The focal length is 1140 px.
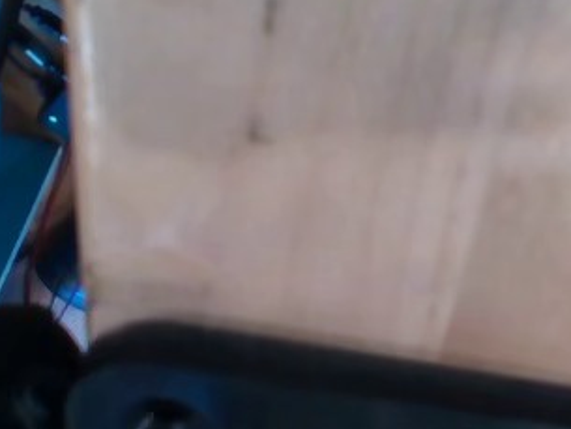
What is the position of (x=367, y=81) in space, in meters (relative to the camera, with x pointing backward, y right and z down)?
(-0.108, 0.008, -0.013)

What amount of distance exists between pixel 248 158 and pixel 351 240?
0.015 metres

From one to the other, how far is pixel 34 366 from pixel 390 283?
50 mm

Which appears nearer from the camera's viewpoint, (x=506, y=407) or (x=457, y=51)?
(x=457, y=51)

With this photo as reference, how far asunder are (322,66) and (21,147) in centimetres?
105.5

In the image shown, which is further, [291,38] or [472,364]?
[472,364]

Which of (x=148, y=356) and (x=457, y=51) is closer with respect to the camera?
(x=457, y=51)

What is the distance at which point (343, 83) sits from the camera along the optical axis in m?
0.108

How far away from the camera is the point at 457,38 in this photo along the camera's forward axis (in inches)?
4.06

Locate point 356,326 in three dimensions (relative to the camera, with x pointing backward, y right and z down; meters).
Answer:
(-0.130, 0.008, 0.013)

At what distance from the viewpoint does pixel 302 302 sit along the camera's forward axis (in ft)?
0.422

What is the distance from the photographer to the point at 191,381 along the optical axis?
0.132 meters

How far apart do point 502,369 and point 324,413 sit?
0.021 meters

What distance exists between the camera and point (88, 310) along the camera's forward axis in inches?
5.31

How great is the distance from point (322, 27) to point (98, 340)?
0.052 metres

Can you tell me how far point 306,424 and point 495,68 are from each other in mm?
52

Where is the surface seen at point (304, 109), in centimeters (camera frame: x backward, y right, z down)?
(-11.1, 0.2, -1.0)

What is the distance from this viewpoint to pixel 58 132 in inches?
43.87

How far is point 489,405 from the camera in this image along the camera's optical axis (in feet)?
0.428

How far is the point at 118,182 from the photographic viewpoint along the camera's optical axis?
0.120 meters

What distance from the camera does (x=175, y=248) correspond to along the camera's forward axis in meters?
0.125
